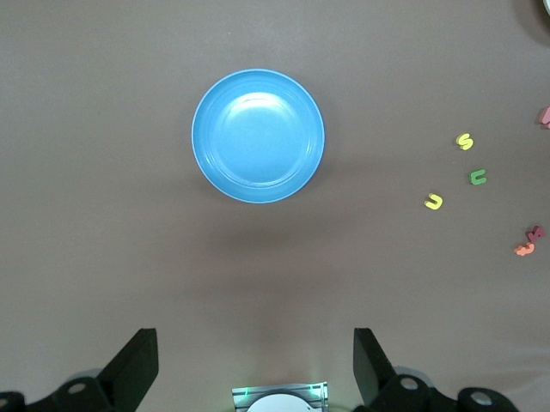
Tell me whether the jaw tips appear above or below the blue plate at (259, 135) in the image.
Below
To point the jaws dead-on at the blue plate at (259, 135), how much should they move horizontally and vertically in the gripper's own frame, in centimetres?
Left: 1.9 cm / up: 14.6 cm
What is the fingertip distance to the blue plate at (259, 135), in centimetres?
Around 39.0 cm
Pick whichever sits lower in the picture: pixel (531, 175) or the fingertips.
The fingertips
